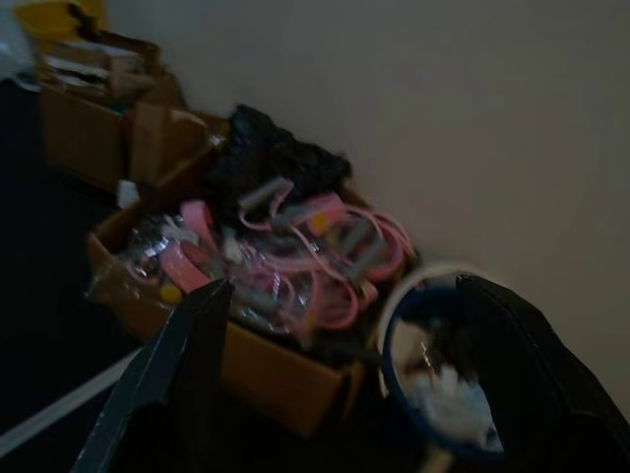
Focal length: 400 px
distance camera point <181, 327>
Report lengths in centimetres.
Roughly 8.0 centimetres from the viewpoint.

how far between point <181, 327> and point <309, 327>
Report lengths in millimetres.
That's roughly 583 millimetres.

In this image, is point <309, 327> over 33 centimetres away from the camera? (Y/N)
Y

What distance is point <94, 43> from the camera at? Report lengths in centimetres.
100.0 centimetres from the camera.

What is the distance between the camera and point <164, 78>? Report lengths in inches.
41.5 inches.

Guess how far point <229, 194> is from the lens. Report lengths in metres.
0.799 metres.

